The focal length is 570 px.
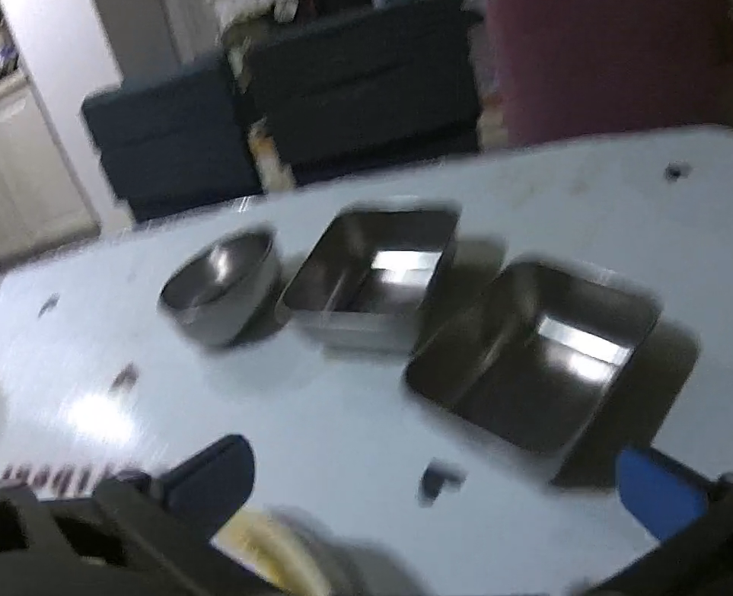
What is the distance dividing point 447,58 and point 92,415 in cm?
79.4

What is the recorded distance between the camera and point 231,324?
42.7 cm

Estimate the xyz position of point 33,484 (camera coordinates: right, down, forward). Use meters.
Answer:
(-0.277, 0.146, 0.384)

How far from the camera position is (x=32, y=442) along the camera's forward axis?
1.382 ft

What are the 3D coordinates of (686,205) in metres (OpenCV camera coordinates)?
(0.269, -0.081, 0.418)

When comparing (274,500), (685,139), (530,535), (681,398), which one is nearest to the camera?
(530,535)

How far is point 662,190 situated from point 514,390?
25.1cm

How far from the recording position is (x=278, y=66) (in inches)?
35.57

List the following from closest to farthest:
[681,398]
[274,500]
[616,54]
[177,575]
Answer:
[177,575]
[681,398]
[274,500]
[616,54]

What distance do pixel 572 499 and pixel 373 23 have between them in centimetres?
83.2

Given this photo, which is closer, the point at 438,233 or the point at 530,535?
the point at 530,535

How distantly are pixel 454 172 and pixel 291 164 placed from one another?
534mm

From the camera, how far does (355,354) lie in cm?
39.7

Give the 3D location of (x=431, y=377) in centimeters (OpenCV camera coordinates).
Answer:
(3.8, 4.6, 32.3)

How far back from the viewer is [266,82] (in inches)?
36.21

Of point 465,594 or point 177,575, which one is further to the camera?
point 465,594

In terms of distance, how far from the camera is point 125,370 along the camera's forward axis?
458 mm

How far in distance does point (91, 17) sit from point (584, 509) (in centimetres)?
222.3

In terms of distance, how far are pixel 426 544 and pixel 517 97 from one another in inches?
64.09

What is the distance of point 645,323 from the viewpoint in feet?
0.979

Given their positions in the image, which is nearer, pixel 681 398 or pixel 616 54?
pixel 681 398

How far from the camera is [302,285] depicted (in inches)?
16.18

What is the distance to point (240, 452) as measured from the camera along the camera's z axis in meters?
0.118
